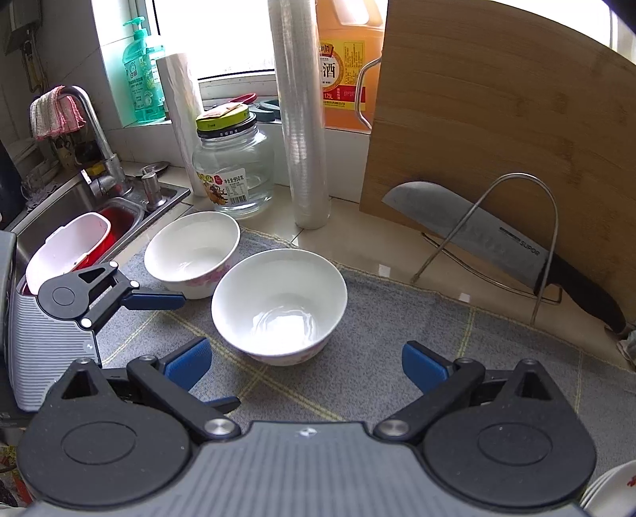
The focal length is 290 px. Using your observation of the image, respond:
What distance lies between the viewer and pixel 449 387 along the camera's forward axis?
0.072m

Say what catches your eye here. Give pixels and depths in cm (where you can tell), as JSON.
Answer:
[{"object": "grey checked mat", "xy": [398, 358]}, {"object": "glass jar", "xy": [235, 171]}, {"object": "sink", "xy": [80, 207], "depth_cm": 69.7}, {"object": "wire rack", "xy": [517, 223]}, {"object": "knife", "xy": [497, 247], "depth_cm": 23.1}]

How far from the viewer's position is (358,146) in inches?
13.76

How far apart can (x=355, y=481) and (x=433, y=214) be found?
0.856 ft

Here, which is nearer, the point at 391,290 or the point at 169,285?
the point at 169,285

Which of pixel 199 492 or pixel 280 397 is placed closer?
pixel 199 492

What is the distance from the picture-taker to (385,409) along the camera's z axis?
21.2cm

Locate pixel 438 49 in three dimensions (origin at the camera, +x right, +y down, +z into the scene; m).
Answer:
(0.118, -0.200, 0.190)

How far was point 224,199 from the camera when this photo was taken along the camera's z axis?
1.265ft

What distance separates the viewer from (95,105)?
57.9cm

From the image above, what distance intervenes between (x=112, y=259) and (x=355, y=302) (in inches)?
14.11

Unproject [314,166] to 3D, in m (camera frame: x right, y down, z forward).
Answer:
(0.007, -0.120, 0.321)

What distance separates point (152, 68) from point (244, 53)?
21.7 cm

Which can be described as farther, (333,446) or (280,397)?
(280,397)

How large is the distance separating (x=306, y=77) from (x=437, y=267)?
0.246 meters

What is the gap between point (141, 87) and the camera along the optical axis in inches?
19.78

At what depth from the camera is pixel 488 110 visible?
0.193m

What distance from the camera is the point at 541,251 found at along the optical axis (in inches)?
7.94
